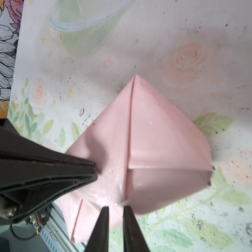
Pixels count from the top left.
What's the front-to-back distance from the point at (100,215) to the point at (160,48), relative to the camera (inches)? Round it. Digits only.
6
Which one is closer up, the point at (103,57) or the point at (155,184)?
point at (155,184)
Which is farther away in this picture, the point at (110,15) or the point at (40,232)?
point at (40,232)
